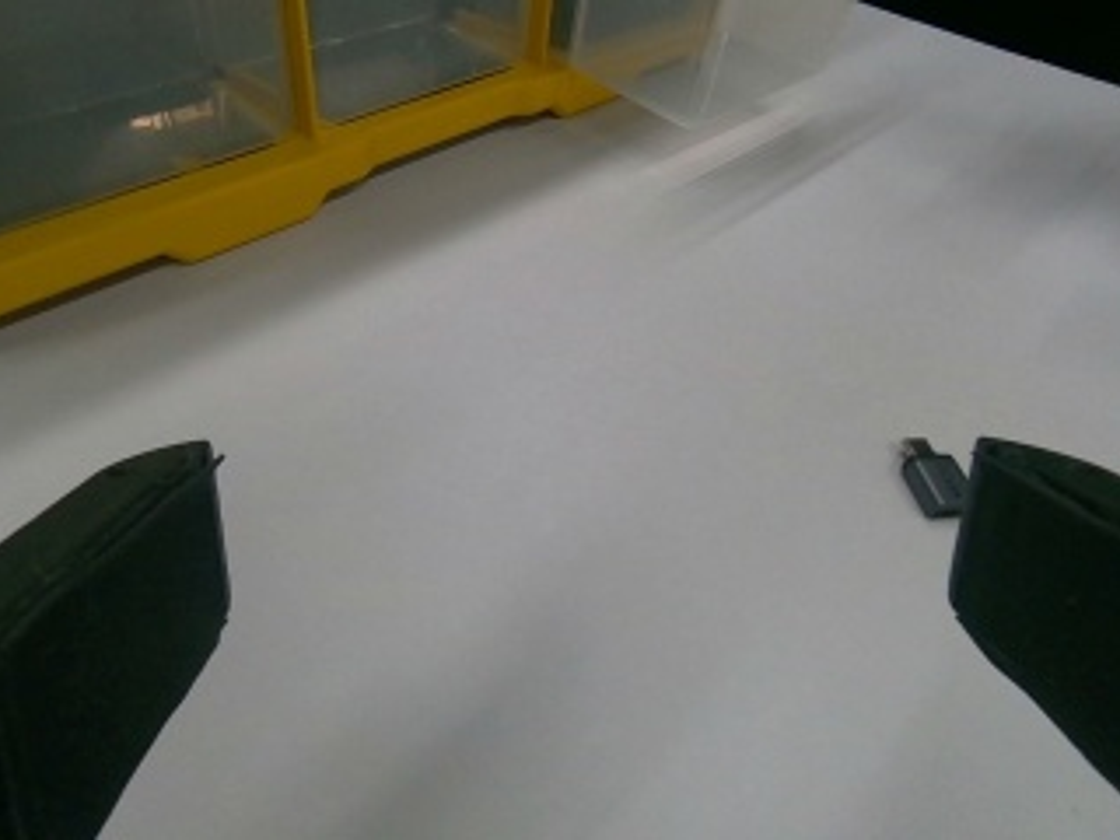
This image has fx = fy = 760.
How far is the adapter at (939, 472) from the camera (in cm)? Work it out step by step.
True span ≈ 1.6 cm
Opposite edges: (908, 488), (958, 463)
Span in the image = √((958 - 908)² + (488 - 463)²) = 56 px
Distance = focal length × true span / span in the image = 760 × 1.6 / 56 = 21.7 cm
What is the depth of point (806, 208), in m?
0.319
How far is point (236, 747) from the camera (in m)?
0.153
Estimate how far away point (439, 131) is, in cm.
31.2
